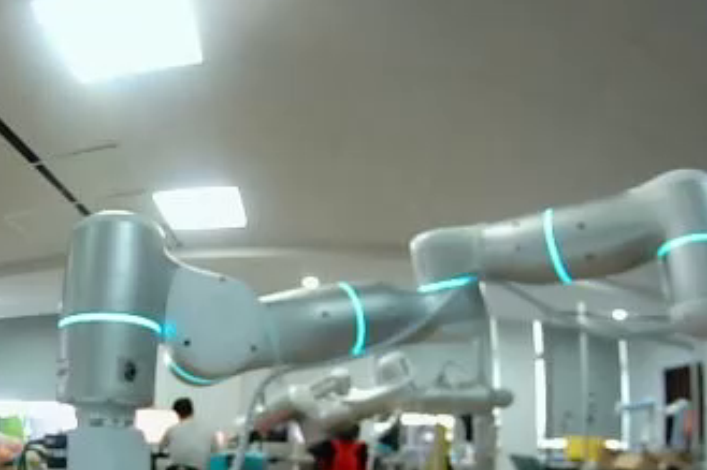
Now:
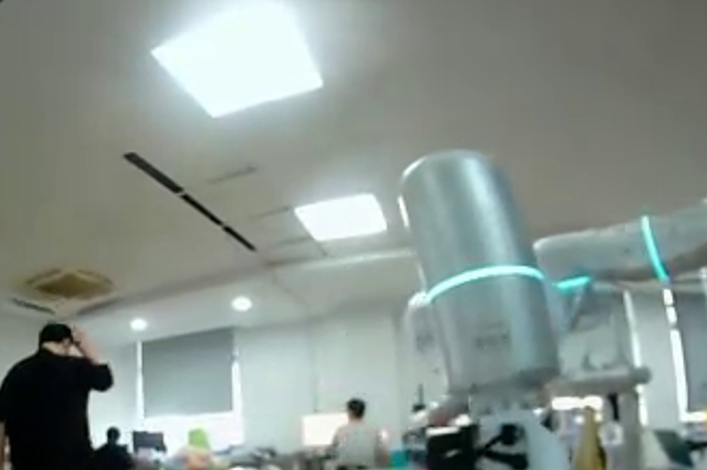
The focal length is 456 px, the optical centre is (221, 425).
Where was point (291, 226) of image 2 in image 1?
[146, 211]
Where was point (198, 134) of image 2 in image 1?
[64, 100]
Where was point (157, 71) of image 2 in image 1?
[33, 27]
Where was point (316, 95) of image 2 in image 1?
[194, 72]
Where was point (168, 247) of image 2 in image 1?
[18, 221]
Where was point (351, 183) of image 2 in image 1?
[214, 172]
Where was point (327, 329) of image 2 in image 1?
hidden
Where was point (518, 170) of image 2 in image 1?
[398, 182]
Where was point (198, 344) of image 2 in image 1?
[42, 328]
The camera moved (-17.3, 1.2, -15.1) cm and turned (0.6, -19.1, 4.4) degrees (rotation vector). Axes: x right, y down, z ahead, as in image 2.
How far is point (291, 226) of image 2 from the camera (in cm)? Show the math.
Same point in image 1: (146, 211)
Lens distortion: too large to triangulate
Estimated depth ≈ 336.8 cm
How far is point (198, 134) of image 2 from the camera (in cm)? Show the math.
Same point in image 1: (64, 100)
Lens distortion: too large to triangulate
Estimated depth ≈ 215.1 cm
